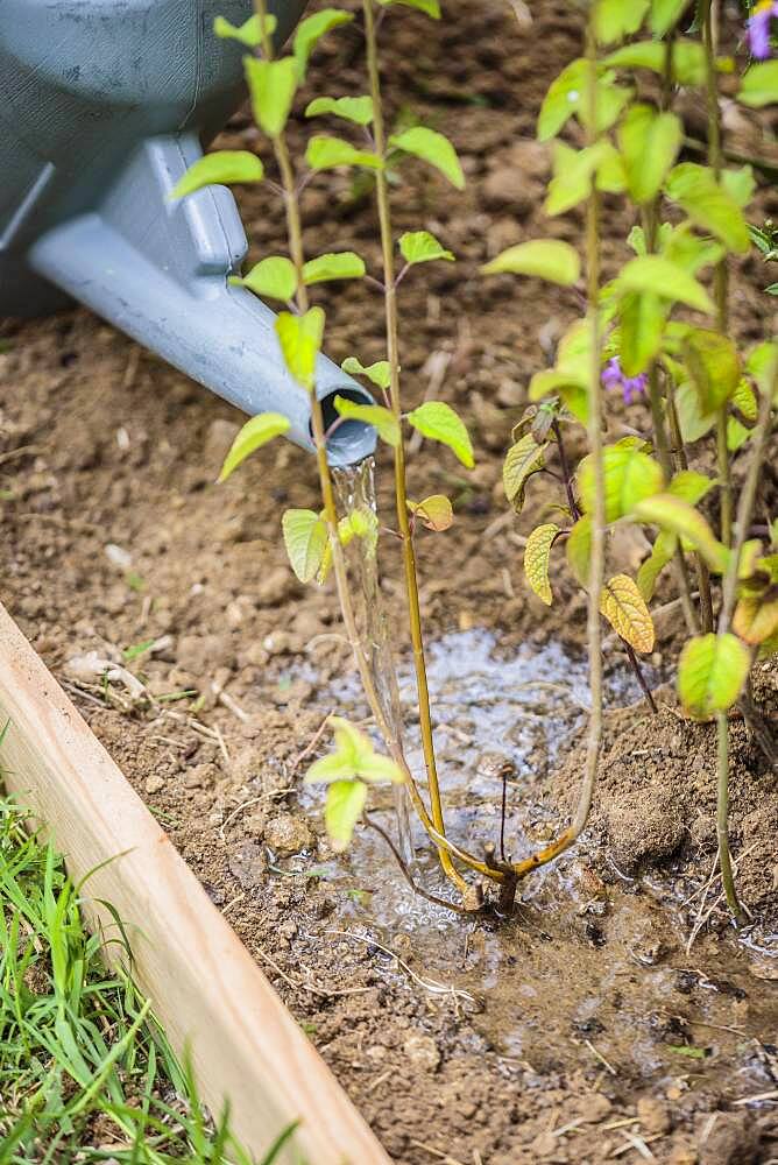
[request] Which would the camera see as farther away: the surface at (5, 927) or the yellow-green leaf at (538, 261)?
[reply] surface at (5, 927)
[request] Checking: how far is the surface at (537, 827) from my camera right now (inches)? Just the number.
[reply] 56.5
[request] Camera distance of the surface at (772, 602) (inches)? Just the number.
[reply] 46.0
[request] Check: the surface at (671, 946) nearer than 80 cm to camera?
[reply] No.
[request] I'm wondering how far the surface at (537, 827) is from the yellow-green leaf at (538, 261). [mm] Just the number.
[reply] 540
